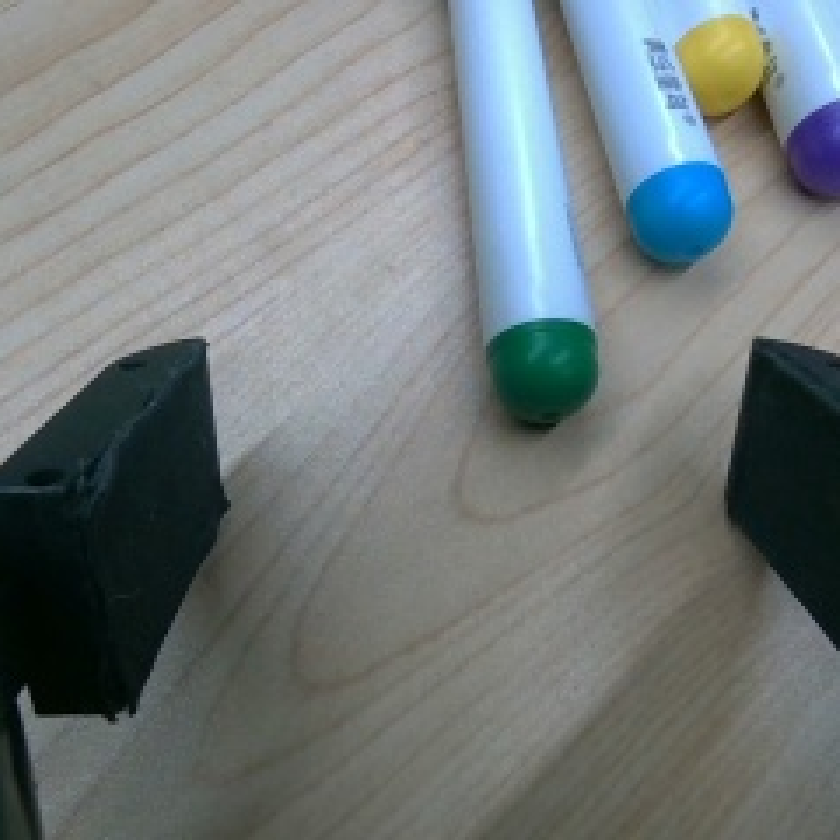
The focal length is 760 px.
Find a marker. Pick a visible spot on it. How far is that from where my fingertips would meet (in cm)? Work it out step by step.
Where the fingertips would meet: pixel (464, 386), depth ~ 10.8 cm
Marker: pixel (537, 299), depth ~ 10.0 cm
Ahead = object depth - fingertip depth = 10.0 - 10.8 = -0.8 cm
Right of the fingertips ~ 0.9 cm
Down from the fingertips ~ -1.1 cm
Total distance = sqrt(ahead**2 + right**2 + down**2) = sqrt((-0.8)**2 + 0.9**2 + (-1.1)**2) = 1.6 cm
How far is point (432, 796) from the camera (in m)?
0.088
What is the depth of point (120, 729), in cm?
9.1
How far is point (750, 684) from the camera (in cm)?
9.4
